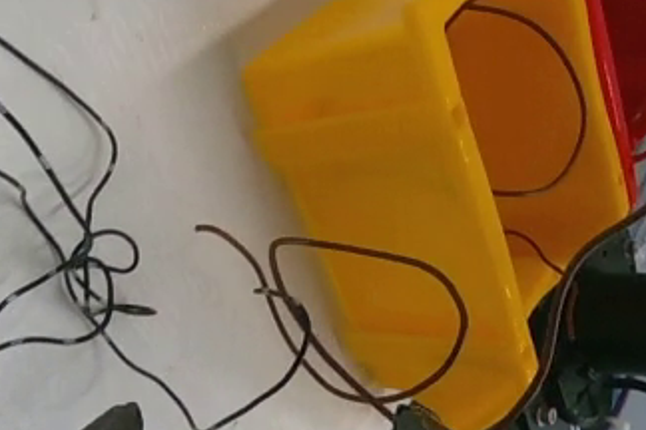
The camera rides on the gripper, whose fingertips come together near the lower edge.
- Along the gripper's forward direction, how far do the fingertips have left to the yellow bin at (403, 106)?
A. 5.7 cm B. 2.8 cm C. 11.5 cm
- C
- Should the hand be moved left or right to match up with the yellow bin?
A. right B. left
- A
